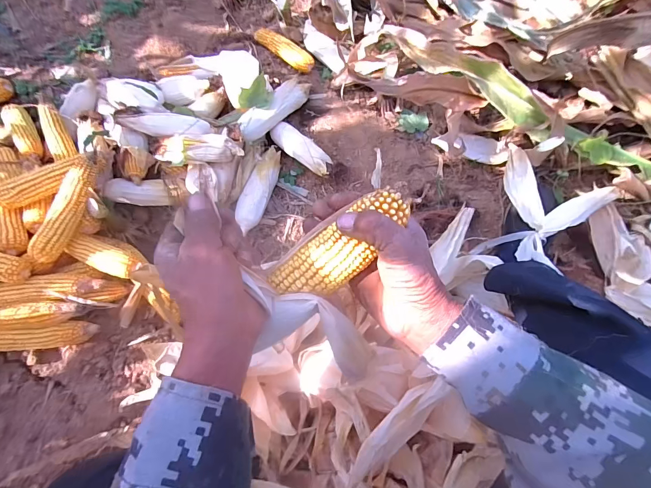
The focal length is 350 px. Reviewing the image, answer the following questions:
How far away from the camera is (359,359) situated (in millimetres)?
350

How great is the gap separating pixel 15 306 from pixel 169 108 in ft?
1.756

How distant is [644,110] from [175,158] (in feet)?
3.390

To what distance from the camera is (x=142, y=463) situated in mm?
225

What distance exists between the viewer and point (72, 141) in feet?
2.876

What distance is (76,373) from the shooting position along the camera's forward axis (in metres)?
0.739

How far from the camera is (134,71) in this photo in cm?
99.4

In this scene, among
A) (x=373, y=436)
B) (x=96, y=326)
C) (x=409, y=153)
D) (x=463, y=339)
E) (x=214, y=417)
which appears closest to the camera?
(x=214, y=417)

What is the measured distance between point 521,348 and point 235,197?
2.289 ft

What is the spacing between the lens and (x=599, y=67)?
2.688 feet

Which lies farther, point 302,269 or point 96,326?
point 96,326

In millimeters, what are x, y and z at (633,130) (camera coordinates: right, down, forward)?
(741, -273, 845)

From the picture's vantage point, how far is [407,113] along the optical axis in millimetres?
949

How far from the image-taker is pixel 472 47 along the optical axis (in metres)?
0.919

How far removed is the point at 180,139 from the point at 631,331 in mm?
833

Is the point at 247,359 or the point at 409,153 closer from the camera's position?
the point at 247,359

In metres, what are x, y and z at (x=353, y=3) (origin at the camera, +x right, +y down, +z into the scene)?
(0.069, -0.585, 0.856)

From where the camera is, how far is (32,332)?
704mm

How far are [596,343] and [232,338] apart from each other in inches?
13.61

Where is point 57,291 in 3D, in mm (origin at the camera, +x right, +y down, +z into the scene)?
(-543, 97, 714)

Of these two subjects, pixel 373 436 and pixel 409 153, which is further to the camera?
pixel 409 153

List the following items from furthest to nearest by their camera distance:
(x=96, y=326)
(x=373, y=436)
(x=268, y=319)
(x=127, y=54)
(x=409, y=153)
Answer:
(x=127, y=54), (x=409, y=153), (x=96, y=326), (x=373, y=436), (x=268, y=319)

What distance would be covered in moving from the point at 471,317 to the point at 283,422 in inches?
15.12
